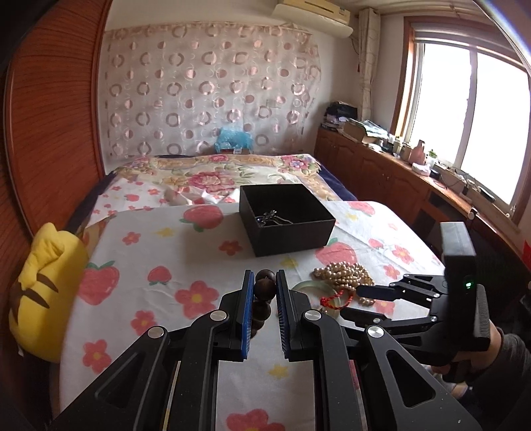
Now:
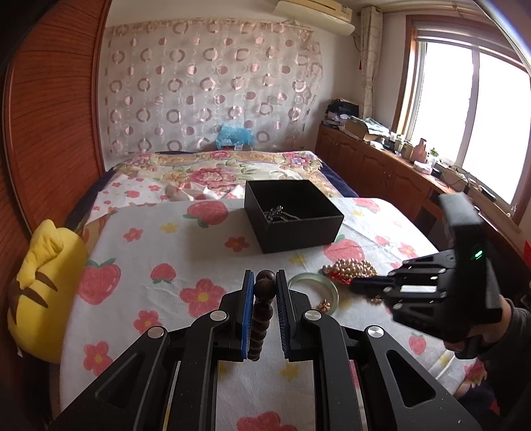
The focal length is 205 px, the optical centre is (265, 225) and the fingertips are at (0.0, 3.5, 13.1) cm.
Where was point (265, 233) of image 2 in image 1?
[257, 237]
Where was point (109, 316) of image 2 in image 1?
[107, 316]
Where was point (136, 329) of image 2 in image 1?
[133, 328]
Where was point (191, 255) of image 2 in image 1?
[187, 258]
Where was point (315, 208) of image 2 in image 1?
[308, 211]
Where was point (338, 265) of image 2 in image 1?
[329, 268]
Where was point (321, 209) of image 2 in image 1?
[314, 213]
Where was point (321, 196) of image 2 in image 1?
[314, 200]
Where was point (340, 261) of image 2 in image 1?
[331, 264]
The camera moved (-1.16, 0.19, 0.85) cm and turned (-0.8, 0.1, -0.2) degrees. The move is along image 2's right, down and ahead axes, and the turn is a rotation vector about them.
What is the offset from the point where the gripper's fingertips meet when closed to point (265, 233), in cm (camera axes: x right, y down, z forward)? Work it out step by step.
Match in image 1: (257, 237)
Lens distortion: small
Corrected for the turn = (257, 237) rotated by (0.8, -0.1, 0.2) degrees = (257, 234)
Parallax in x = 257 - 265 = -8 px, too small to triangulate
Estimated depth ≈ 27.4 cm
Right of the camera = (x - centre x) × depth / focal length = (265 - 265) × 27.4 / 205 = 0.0 cm
Down from the camera = (y - centre y) × depth / focal length = (233 - 225) × 27.4 / 205 = 1.1 cm
From the fingertips = (right, down, depth) - fingertips = (0.0, 1.1, 27.4) - (0.0, 3.5, 13.1) = (0.0, -2.4, 14.3) cm
Between the fingers? no
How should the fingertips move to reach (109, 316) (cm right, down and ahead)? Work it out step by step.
Match in image 1: (107, 316)
Lens distortion: too large to triangulate
Estimated depth ≈ 17.0 cm
Right of the camera ≈ -18.4 cm
Down from the camera ≈ 10.7 cm
From the fingertips = (right, down, depth) - fingertips = (-18.4, 10.7, 17.0) - (0.0, 3.5, 13.1) = (-18.4, 7.2, 3.9) cm
Between the fingers? no
